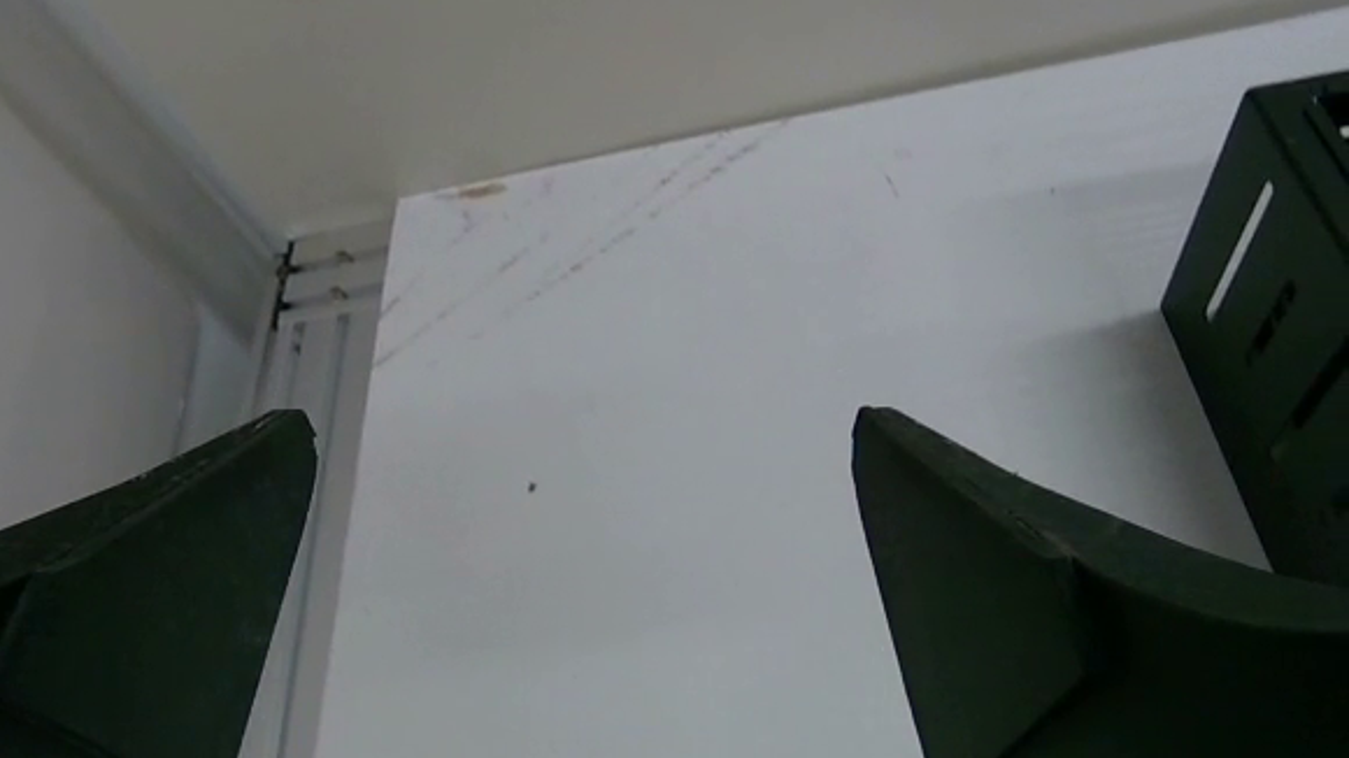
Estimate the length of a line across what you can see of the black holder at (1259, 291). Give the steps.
Actual size ≈ 16.3 cm
Opposite edges: (1255, 89), (1255, 524)
Size in pixels = 524 - 89 = 435 px
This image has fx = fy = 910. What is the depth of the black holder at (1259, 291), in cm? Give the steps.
Depth = focal length * actual size / size in pixels = 910 * 16.3 / 435 = 34.1 cm
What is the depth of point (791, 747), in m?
0.343
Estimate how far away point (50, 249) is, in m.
0.504
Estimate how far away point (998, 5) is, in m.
0.482
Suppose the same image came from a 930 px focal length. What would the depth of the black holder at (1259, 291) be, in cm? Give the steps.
Depth = focal length * actual size / size in pixels = 930 * 16.3 / 435 = 34.8 cm
